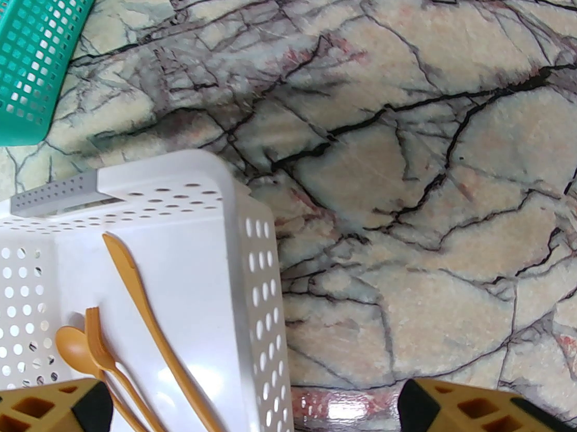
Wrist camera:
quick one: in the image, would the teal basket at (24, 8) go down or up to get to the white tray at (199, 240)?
Down

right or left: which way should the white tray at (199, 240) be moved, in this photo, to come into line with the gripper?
Right

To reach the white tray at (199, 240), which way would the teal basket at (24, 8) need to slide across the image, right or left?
Right

